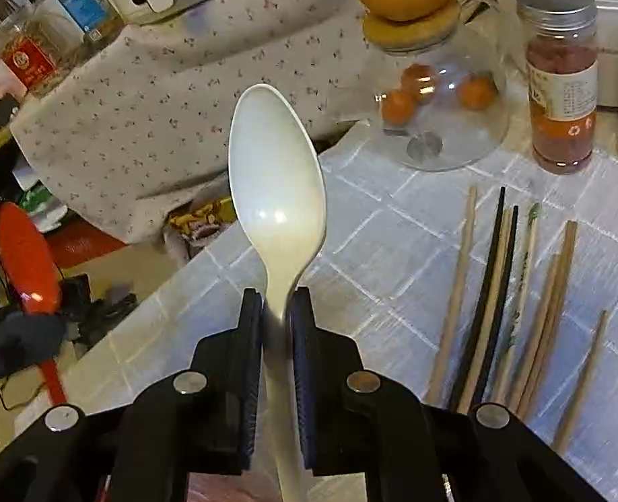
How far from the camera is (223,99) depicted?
56.9 cm

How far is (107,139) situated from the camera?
60.3 centimetres

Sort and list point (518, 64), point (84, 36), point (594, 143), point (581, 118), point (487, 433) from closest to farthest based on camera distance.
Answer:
point (487, 433)
point (581, 118)
point (594, 143)
point (518, 64)
point (84, 36)

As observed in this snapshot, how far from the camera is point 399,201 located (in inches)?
13.72

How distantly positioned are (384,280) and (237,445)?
0.836 ft

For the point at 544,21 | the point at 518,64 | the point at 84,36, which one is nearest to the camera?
the point at 544,21

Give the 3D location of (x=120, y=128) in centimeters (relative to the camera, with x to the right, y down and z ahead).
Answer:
(-29.9, -19.0, 59.0)

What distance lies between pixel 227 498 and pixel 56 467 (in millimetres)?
197

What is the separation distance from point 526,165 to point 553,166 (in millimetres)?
26

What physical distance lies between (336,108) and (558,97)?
14.98 inches

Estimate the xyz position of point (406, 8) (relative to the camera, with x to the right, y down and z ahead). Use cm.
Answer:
(7.3, -17.0, 25.4)

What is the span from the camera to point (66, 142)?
0.60 meters

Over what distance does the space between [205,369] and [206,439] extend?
0.069ft

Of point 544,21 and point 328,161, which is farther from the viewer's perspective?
point 328,161

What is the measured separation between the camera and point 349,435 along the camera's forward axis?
2.95 inches

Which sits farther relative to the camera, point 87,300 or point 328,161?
point 87,300

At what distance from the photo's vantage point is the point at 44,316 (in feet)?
0.44

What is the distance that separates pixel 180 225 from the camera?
2.233ft

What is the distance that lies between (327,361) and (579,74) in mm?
252

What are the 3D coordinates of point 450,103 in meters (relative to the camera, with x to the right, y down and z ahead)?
(0.146, -0.145, 0.383)

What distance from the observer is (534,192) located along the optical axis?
294mm

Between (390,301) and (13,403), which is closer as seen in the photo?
(390,301)

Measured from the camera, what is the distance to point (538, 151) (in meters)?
0.30
